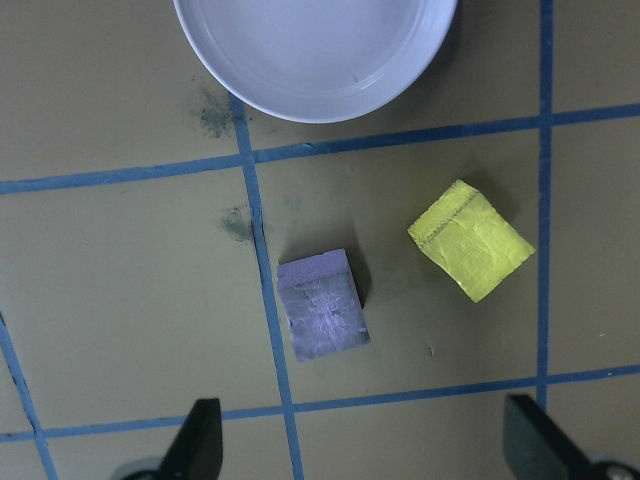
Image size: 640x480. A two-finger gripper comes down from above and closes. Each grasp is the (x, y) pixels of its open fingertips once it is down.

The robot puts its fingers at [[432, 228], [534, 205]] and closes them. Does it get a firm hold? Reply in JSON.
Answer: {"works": false, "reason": "finger_hits_object"}

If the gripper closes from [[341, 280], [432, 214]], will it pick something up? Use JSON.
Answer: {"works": false, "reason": "finger_hits_object"}

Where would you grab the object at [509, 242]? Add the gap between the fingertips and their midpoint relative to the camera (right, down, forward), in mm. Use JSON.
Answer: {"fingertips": [[445, 287], [479, 180]], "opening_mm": 89, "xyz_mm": [107, -1, 362]}

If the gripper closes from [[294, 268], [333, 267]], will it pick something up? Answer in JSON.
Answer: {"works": false, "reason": "too_narrow"}

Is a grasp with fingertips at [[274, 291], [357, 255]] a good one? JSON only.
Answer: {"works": true}

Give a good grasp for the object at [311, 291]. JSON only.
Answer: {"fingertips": [[277, 314], [369, 287]]}

